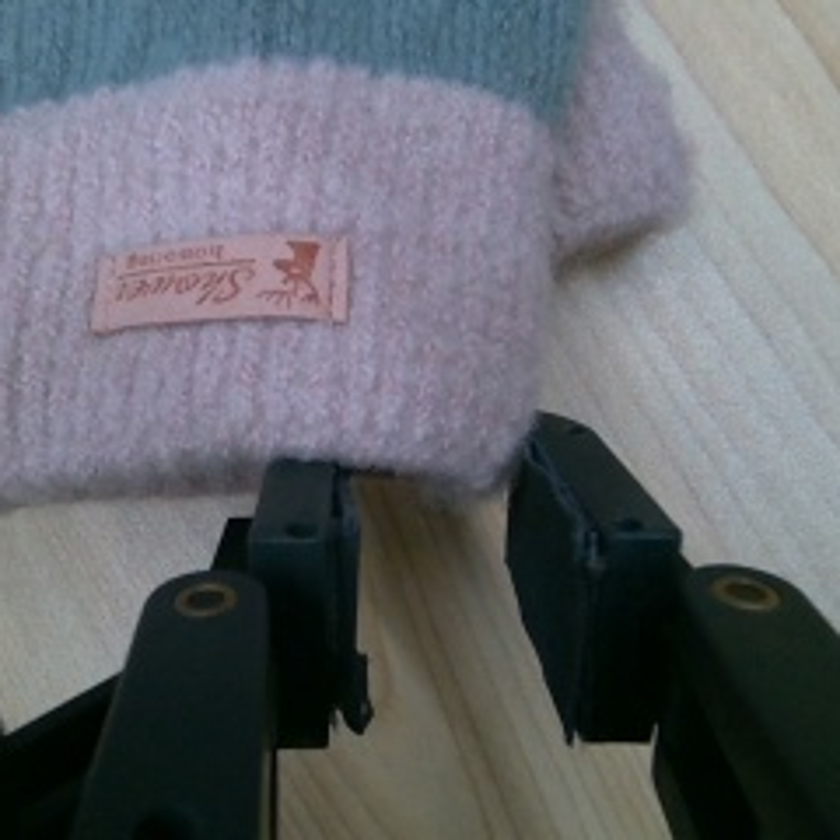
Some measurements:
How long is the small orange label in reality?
1.4 in.
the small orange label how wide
0.4 in.
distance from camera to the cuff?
4.0 in.
